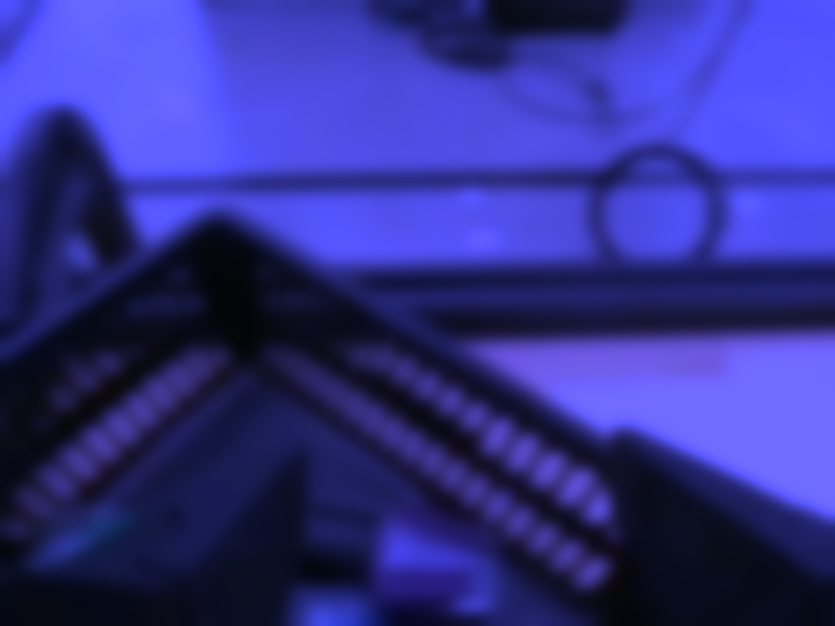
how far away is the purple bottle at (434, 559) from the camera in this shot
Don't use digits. fourteen centimetres
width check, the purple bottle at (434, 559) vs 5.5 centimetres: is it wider nope
